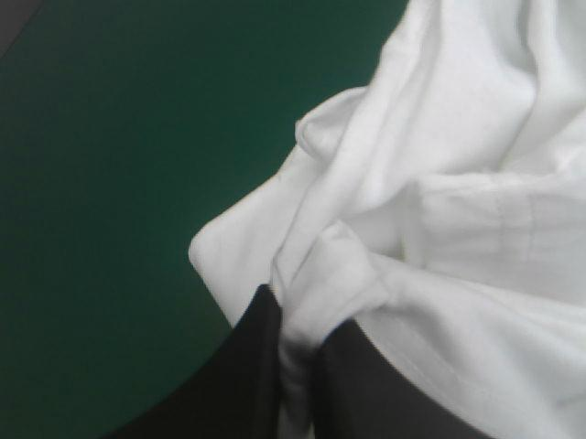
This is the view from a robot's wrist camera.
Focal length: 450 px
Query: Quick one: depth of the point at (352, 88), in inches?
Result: Looks like 10.7 in.
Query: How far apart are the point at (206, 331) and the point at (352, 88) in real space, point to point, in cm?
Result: Approximately 16.7 cm.
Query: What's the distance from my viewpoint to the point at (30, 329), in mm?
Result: Roughly 325 mm.
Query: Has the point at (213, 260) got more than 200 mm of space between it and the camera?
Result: yes
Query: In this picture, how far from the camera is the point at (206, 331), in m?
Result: 0.262 m, roughly.
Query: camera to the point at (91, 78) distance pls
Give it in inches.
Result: Roughly 15.5 in.
